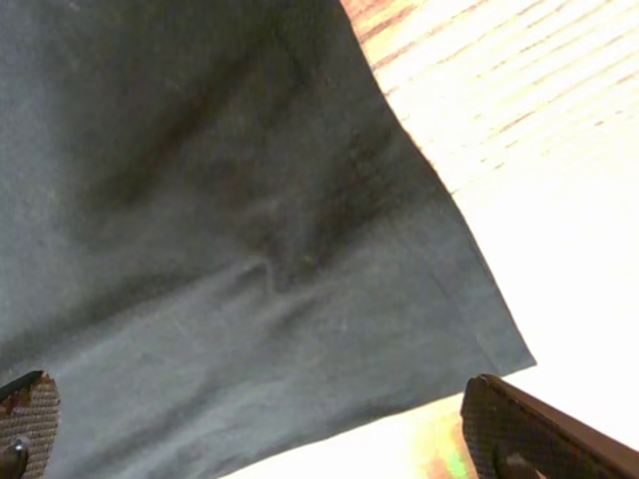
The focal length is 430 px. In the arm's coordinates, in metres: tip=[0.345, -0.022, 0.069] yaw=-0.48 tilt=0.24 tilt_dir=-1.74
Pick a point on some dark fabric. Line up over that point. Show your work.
Dark fabric: pixel (152, 221)
Going straight down, the gripper lands at: (245, 208)
Gap right in the picture ≈ -0.033 m
Gap up in the picture ≈ -0.005 m
Picture right, in the arm's axes = (cos(yaw), sin(yaw)) = (cos(-0.48), sin(-0.48)) = (0.887, -0.462)
Picture up, in the arm's axes = (-sin(yaw), cos(yaw)) = (0.462, 0.887)
Move = gap right * picture right + gap up * picture up = -0.033 * (0.887, -0.462) + (-0.005) * (0.462, 0.887) = (-0.032, 0.011) m
Target = tip + move = (0.345, -0.022) + (-0.032, 0.011) = (0.313, -0.011) m
Distance to move = sqrt((-0.032)^2 + 0.011^2) = 0.034 m
Lined up to begin with (within 0.02 m)? 0.034 >= 0.02, so no
